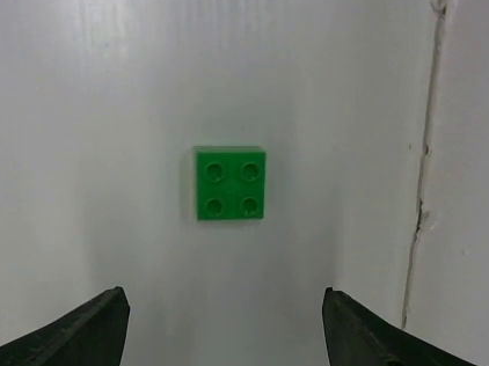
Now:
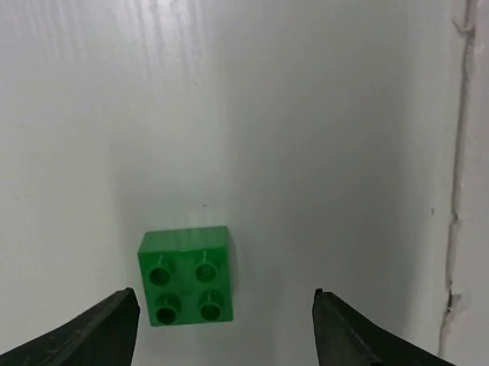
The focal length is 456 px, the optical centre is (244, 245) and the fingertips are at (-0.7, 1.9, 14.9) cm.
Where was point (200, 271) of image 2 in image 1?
[245, 169]
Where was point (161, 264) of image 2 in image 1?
[215, 161]
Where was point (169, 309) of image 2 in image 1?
[218, 201]
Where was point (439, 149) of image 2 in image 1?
[417, 96]
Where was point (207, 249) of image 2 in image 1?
[252, 153]
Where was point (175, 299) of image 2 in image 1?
[223, 193]
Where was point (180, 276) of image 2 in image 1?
[229, 172]
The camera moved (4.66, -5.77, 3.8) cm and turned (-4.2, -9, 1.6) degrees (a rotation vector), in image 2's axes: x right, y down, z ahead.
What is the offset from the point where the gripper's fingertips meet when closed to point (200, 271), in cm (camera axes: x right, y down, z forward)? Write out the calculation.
In image 1: (245, 169)
Lens distortion: small
Without the rotation = (245, 169) rotated by (4.2, 9, -1.6) degrees = (315, 132)
Shift in y = 132 - 271 = -139 px
Pixels from centre = 132 - 245 = -113 px
Depth = (focal length · move down - pixels from centre · move ahead) / shift = (456 · (-5.77) - (-113) · 3.8) / (-139) = (-2631.12 - (-429.4)) / (-139) = -2201.72 / (-139) = 15.8 cm
Right of the camera = (x - centre x) · depth / focal length = (200 - 244) · 15.8 / 456 = -1.5 cm
Down from the camera = (y - centre y) · depth / focal length = (271 - 245) · 15.8 / 456 = 0.9 cm
From the fingertips = (right, down, depth) - fingertips = (-1.5, 0.9, 15.8) - (-0.7, 1.9, 14.9) = (-0.8, -1.0, 0.9) cm
Between the fingers? maybe
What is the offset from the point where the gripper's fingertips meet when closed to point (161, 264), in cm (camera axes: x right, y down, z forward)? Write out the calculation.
In image 1: (215, 161)
Lens distortion: small
Without the rotation = (215, 161) rotated by (4.2, 9, -1.6) degrees = (284, 125)
Shift in y = 125 - 264 = -139 px
Pixels from centre = 125 - 245 = -120 px
Depth = (focal length · move down - pixels from centre · move ahead) / shift = (456 · (-5.77) - (-120) · 3.8) / (-139) = (-2631.12 - (-456)) / (-139) = -2175.12 / (-139) = 15.6 cm
Right of the camera = (x - centre x) · depth / focal length = (161 - 244) · 15.6 / 456 = -2.8 cm
Down from the camera = (y - centre y) · depth / focal length = (264 - 245) · 15.6 / 456 = 0.6 cm
From the fingertips = (right, down, depth) - fingertips = (-2.8, 0.6, 15.6) - (-0.7, 1.9, 14.9) = (-2.1, -1.3, 0.7) cm
Between the fingers? maybe
